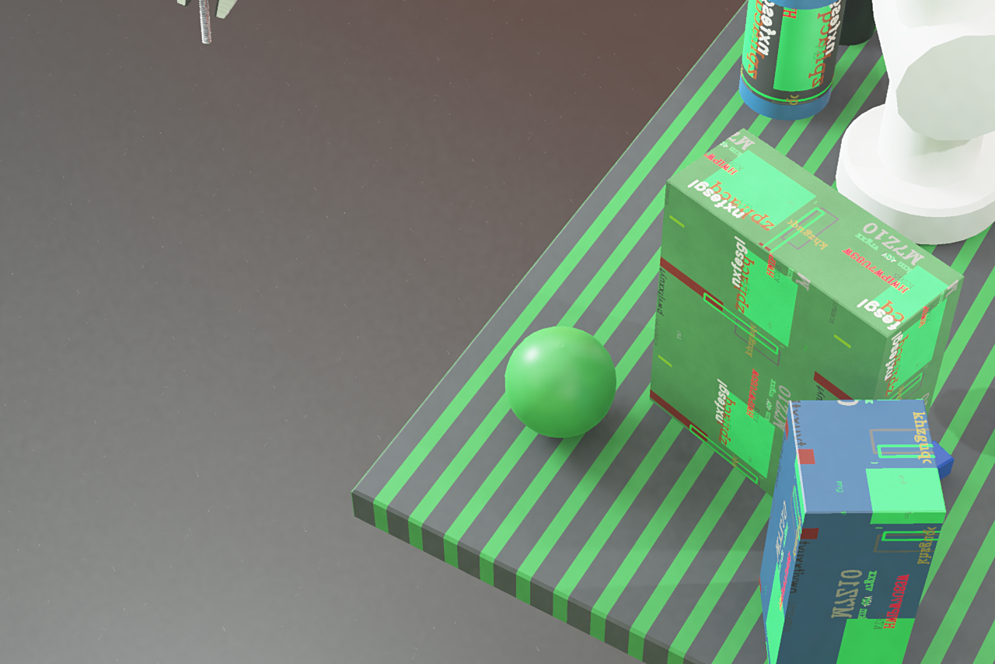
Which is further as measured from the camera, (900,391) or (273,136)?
(273,136)

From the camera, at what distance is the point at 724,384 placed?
43.57 inches

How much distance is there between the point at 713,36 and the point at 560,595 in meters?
1.875

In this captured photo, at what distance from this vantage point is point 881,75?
4.567ft

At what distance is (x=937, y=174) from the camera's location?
1.254 metres

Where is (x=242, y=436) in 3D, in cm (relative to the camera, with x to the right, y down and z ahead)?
(-32.5, 13.3, 233.4)

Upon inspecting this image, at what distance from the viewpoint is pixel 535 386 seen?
1121 mm

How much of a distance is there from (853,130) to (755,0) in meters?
0.116

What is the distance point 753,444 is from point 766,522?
0.161 feet

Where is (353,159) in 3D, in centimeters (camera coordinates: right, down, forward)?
(-21.0, -25.2, 266.9)

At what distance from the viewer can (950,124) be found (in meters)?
1.199

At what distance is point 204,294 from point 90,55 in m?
0.551

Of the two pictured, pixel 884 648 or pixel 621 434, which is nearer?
pixel 884 648

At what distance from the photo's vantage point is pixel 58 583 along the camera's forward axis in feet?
7.190

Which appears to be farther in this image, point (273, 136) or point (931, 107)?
point (273, 136)

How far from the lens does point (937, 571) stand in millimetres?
1097

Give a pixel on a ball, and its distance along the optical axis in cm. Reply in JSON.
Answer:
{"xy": [560, 382], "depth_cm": 111.7}

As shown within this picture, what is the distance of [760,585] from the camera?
108.7cm
